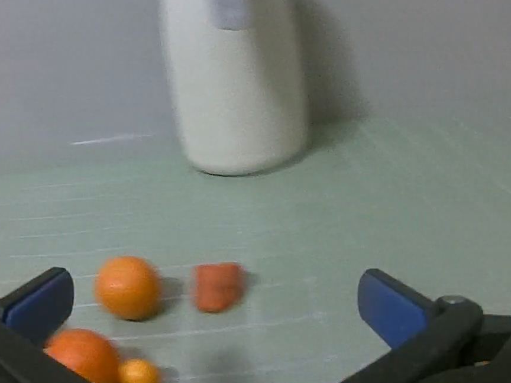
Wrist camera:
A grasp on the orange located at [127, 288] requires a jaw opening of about 3.9 centimeters.
